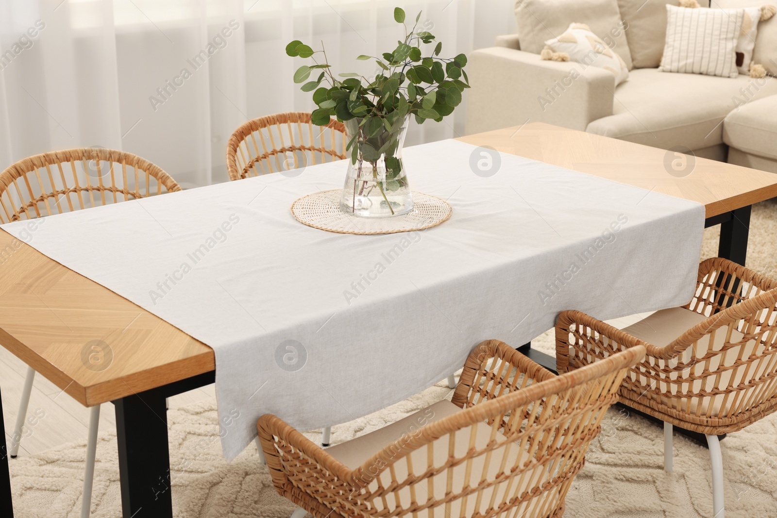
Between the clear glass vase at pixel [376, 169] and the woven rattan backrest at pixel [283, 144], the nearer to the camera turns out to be the clear glass vase.
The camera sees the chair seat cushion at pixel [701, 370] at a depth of 3.03 meters.
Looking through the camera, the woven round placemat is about 3.09 meters away.
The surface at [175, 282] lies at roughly 2.79 meters from the camera.
